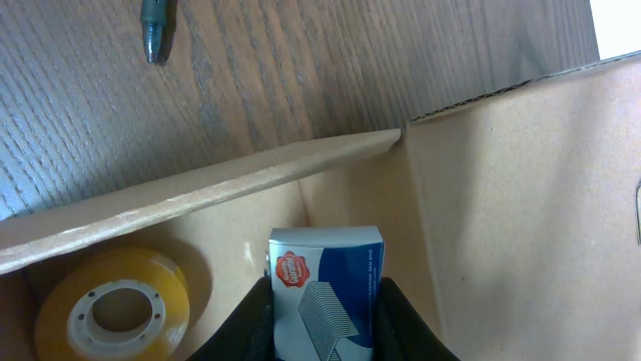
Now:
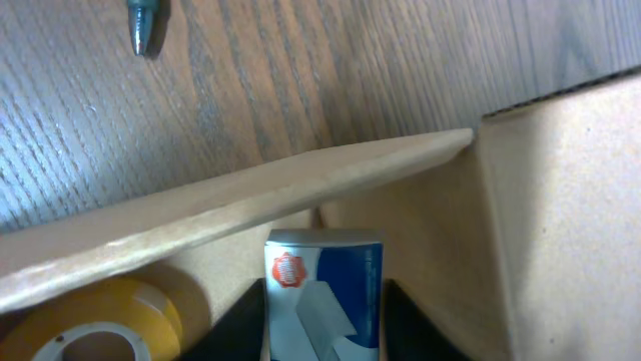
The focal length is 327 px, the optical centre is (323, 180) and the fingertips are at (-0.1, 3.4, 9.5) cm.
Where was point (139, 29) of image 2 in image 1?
[151, 41]
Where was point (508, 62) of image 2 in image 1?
[468, 66]
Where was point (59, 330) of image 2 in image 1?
[91, 287]
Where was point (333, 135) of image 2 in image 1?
[313, 129]
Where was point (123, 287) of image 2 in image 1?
[141, 253]
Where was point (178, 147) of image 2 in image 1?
[183, 139]
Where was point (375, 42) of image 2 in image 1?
[350, 49]
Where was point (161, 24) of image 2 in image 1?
[169, 36]
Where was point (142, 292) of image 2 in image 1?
[156, 257]
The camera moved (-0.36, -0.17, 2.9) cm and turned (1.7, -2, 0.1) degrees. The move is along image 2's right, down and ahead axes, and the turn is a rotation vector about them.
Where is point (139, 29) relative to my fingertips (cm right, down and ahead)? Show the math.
In image 1: (151, 41)
Lens distortion: small
With the camera's turn undone = (151, 41) rotated by (-1.7, 2, -0.1) degrees = (167, 55)
Parallax in x = 167 - 139 = 28 px
Pixels from centre = 167 - 323 = -156 px
Depth = (focal length * move right - pixels from centre * move ahead) / parallax = (327 * (-0.36) - (-156) * 2.9) / 28 = (-117.72 - (-452.4)) / 28 = 334.68 / 28 = 12.0 cm
Right of the camera = (x - centre x) * depth / focal length = (139 - 323) * 12.0 / 327 = -6.8 cm
Down from the camera = (y - centre y) * depth / focal length = (29 - 180) * 12.0 / 327 = -5.5 cm
Offset = (right, down, depth) - fingertips = (-6.8, -5.5, 12.0) - (-0.1, 3.4, 9.5) = (-6.7, -8.9, 2.5) cm
Between the fingers? no
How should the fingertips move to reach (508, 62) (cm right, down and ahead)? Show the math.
In image 1: (468, 66)
Lens distortion: small
With the camera's turn undone = (468, 66) rotated by (-1.7, 2, -0.1) degrees = (480, 75)
Parallax in x = 480 - 508 = -28 px
Pixels from centre = 480 - 323 = 157 px
Depth = (focal length * move right - pixels from centre * move ahead) / parallax = (327 * (-0.36) - 157 * 2.9) / (-28) = (-117.72 - 455.3) / (-28) = -573.02 / (-28) = 20.5 cm
Right of the camera: about 11.8 cm
Down from the camera: about -7.5 cm
Offset = (right, down, depth) - fingertips = (11.8, -7.5, 20.5) - (-0.1, 3.4, 9.5) = (11.9, -10.9, 11.0) cm
Between the fingers? no
